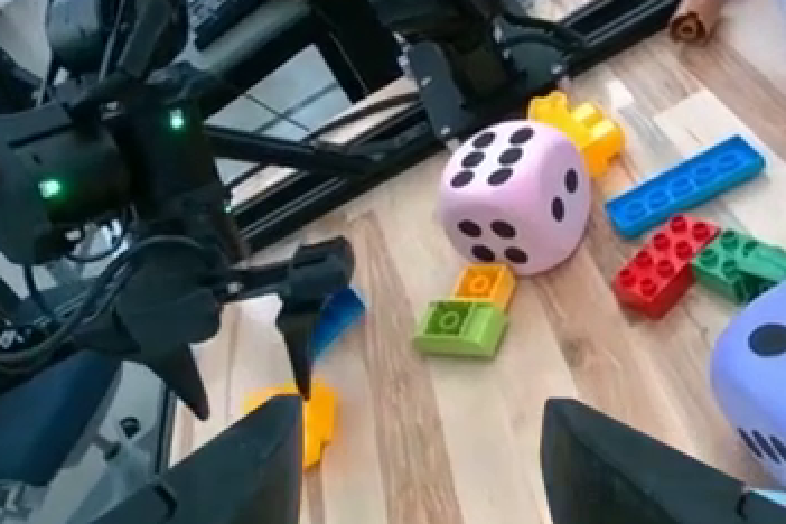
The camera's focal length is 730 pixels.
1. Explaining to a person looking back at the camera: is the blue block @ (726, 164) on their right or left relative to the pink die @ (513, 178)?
left
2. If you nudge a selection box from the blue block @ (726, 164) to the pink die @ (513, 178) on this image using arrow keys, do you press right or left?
left
